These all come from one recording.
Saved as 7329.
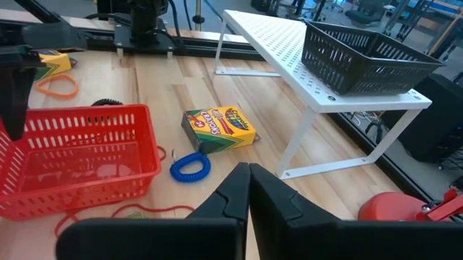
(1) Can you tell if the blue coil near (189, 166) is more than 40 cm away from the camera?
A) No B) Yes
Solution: A
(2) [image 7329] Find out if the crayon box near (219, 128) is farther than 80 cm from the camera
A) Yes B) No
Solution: B
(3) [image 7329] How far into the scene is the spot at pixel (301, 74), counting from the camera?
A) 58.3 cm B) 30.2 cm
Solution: B
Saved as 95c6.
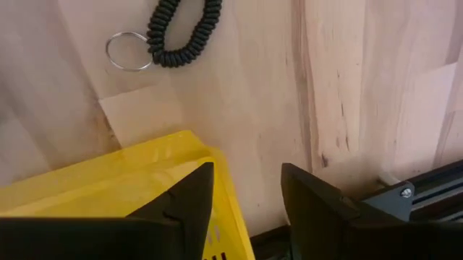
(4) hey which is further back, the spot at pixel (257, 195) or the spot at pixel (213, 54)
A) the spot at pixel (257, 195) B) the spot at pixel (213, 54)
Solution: A
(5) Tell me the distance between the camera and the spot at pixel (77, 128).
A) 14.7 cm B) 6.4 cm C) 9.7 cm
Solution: A
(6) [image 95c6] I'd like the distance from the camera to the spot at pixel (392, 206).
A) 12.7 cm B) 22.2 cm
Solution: B
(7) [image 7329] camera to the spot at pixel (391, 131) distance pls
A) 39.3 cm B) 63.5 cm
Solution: A
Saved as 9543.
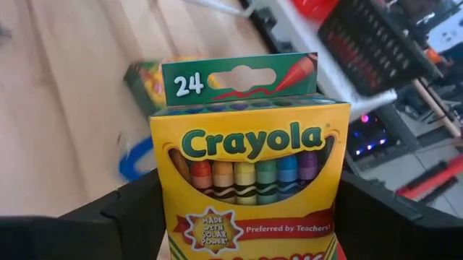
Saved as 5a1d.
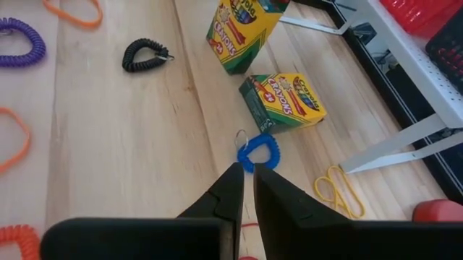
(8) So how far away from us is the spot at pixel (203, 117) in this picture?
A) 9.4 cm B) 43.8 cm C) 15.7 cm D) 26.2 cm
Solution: D
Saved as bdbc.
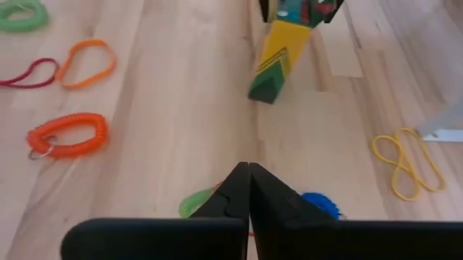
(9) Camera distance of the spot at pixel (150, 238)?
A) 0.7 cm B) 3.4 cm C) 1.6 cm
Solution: B
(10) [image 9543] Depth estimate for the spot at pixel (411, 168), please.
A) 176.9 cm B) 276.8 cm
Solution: B
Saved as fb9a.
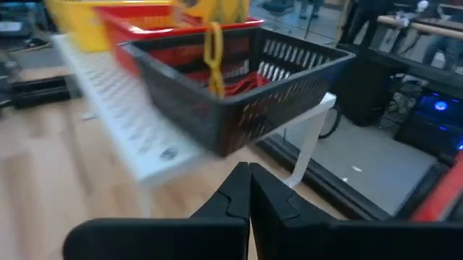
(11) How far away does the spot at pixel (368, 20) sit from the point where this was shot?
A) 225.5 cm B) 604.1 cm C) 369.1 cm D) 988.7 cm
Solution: A
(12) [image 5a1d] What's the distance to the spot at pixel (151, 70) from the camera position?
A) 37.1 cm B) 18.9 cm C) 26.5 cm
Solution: C
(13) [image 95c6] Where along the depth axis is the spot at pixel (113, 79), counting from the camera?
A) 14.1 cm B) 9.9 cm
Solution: A
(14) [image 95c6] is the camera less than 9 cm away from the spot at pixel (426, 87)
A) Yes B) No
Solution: B
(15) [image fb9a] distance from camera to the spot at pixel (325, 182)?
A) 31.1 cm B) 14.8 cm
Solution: A
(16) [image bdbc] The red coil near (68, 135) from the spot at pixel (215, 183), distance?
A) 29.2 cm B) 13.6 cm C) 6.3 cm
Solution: B
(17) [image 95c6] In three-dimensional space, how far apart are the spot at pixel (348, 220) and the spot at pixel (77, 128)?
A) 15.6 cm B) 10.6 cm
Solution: A
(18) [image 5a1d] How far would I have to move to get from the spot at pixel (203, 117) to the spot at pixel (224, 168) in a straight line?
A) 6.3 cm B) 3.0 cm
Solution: A
